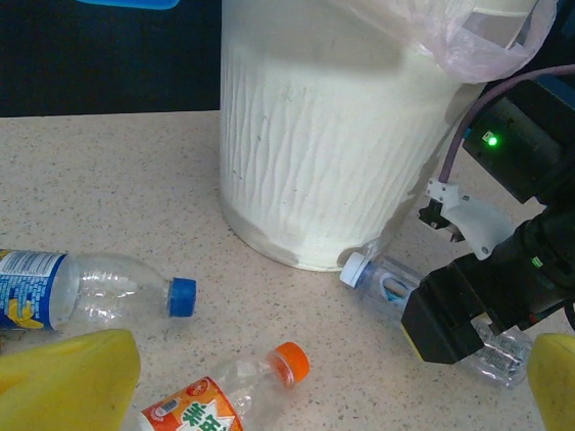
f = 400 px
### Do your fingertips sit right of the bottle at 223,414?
Yes

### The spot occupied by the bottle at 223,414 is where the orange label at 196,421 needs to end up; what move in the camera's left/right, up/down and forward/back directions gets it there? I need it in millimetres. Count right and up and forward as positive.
(14, 1, 7)

